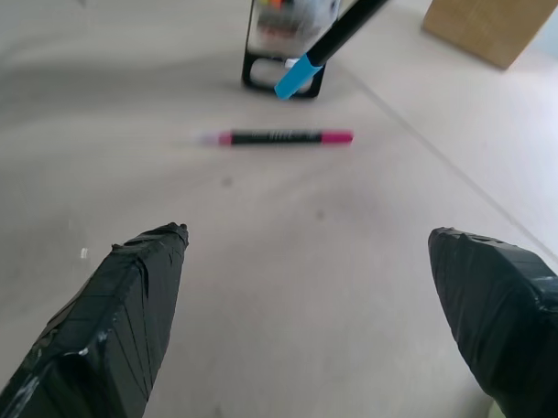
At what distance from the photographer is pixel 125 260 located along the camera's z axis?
71 millimetres

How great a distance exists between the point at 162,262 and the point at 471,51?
0.583m

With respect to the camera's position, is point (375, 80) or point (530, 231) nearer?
point (530, 231)

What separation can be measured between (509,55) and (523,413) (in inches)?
22.43

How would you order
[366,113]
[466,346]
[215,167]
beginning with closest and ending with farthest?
1. [466,346]
2. [215,167]
3. [366,113]

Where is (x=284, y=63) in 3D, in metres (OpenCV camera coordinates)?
(0.005, -0.140, 0.346)

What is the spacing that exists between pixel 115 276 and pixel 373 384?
179mm

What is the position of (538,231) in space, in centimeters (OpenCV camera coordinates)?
(22.1, 2.0, 30.9)

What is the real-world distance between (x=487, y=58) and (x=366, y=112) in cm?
27.4

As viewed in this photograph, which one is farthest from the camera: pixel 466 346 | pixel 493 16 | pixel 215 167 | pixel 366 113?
pixel 493 16

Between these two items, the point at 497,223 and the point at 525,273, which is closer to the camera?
the point at 525,273

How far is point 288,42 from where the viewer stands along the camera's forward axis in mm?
333

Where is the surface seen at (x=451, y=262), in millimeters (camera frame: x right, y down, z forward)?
(44, 13, 92)

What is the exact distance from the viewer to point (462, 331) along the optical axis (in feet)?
0.274

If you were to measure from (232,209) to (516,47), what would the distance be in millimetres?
474

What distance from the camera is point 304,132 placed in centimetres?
33.1

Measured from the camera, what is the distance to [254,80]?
346 millimetres

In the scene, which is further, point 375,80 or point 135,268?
point 375,80

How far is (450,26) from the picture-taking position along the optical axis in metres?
0.514

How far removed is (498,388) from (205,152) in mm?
255

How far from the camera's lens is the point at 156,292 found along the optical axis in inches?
3.02

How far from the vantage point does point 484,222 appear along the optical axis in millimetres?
304

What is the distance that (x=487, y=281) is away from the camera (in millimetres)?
75
